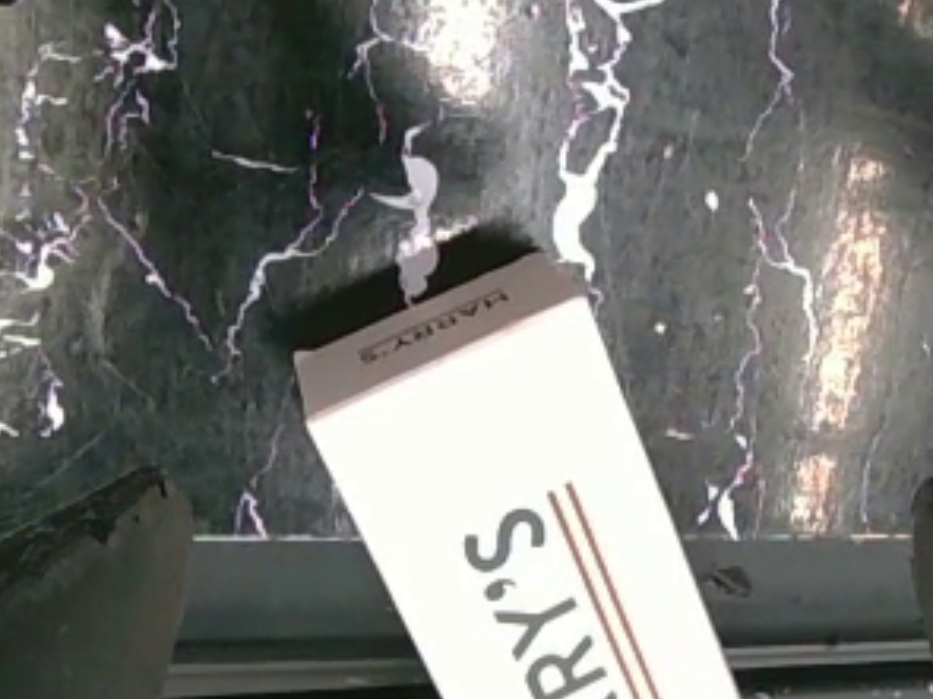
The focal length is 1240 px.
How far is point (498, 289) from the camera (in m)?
0.246
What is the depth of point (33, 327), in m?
0.236
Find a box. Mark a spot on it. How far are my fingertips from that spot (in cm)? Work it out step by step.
Where the fingertips would meet: pixel (557, 507), depth ≈ 14.9 cm
Box: pixel (475, 431), depth ≈ 23.1 cm
Ahead = object depth − fingertip depth = 23.1 − 14.9 = 8.2 cm
Right of the fingertips ≈ -1.6 cm
Down from the fingertips ≈ -0.3 cm
Distance = √(ahead² + right² + down²) = √(8.2² + (-1.6)² + (-0.3)²) = 8.4 cm
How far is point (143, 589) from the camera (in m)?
0.131
